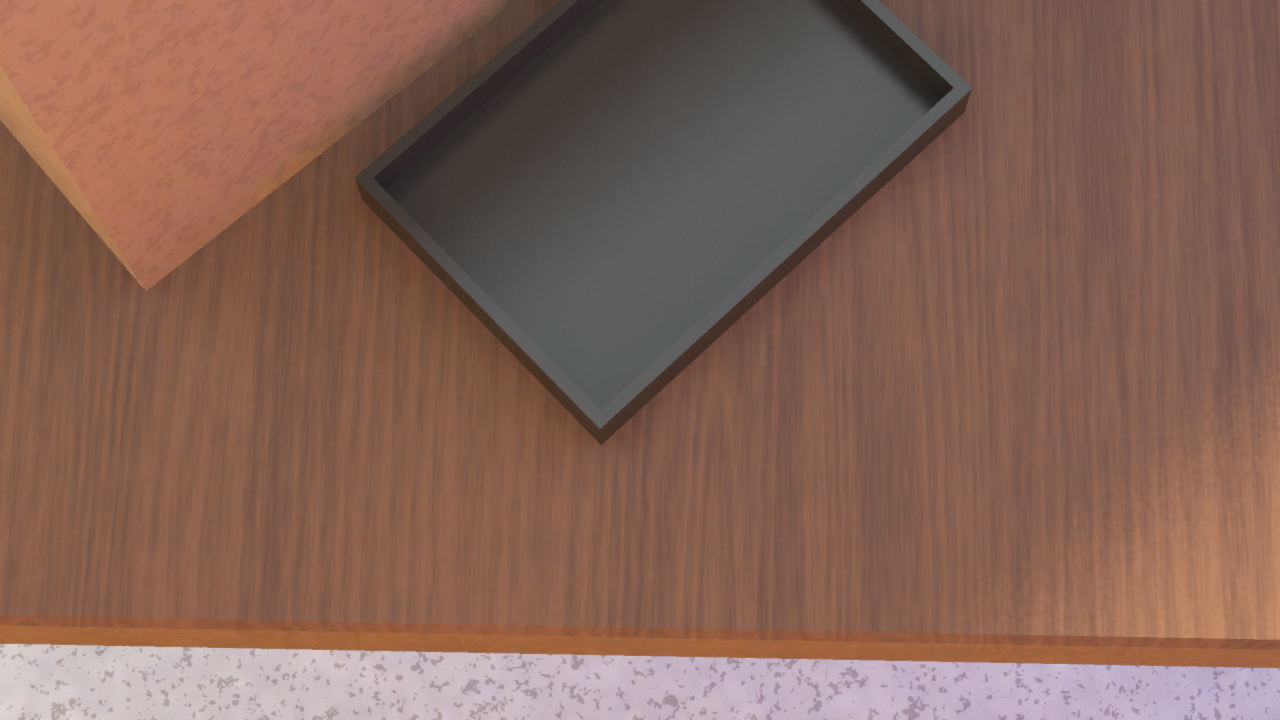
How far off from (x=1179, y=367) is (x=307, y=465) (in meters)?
0.207

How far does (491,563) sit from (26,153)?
153mm

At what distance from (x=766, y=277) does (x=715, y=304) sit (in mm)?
17

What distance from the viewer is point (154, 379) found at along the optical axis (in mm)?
574

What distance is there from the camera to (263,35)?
0.517 m

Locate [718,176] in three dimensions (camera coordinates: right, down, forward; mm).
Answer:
(19, -44, 584)

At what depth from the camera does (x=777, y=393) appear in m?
0.572

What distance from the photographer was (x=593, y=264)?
578 mm

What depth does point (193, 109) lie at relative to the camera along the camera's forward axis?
0.521 metres

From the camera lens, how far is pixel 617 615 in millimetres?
557

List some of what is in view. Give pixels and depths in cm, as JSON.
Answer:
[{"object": "tray", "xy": [654, 175], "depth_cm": 58.4}]

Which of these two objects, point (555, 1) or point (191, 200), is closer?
point (191, 200)

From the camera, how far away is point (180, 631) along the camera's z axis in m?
0.562

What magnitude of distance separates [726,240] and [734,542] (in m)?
0.073

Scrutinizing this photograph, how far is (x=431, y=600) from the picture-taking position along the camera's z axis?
1.833 ft

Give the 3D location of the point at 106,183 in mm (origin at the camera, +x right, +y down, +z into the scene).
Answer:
(-114, -38, 519)
